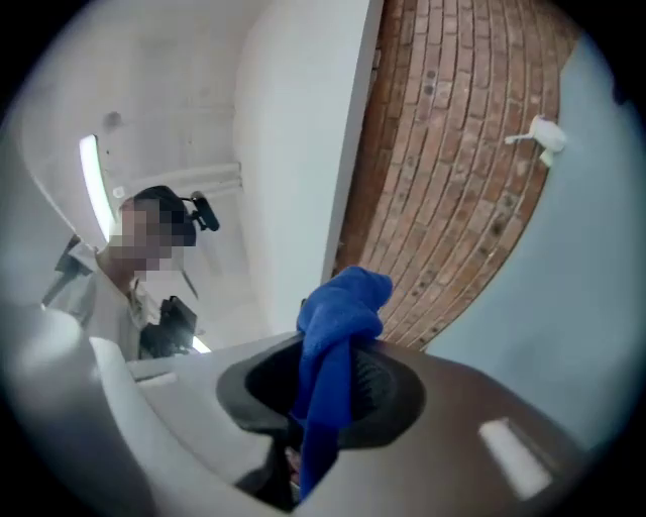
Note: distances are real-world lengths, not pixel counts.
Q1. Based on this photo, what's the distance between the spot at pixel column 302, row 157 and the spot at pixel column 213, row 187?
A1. The direct distance between the spot at pixel column 302, row 157 and the spot at pixel column 213, row 187 works out to 1.23 metres.

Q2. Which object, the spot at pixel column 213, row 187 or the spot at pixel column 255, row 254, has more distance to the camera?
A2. Comparing the spot at pixel column 213, row 187 with the spot at pixel column 255, row 254, the object at greater depth is the spot at pixel column 255, row 254.

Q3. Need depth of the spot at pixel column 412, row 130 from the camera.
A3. The distance from the camera to the spot at pixel column 412, row 130 is 0.40 metres.

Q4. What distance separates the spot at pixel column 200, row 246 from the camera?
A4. The picture puts the spot at pixel column 200, row 246 at a depth of 1.72 metres.

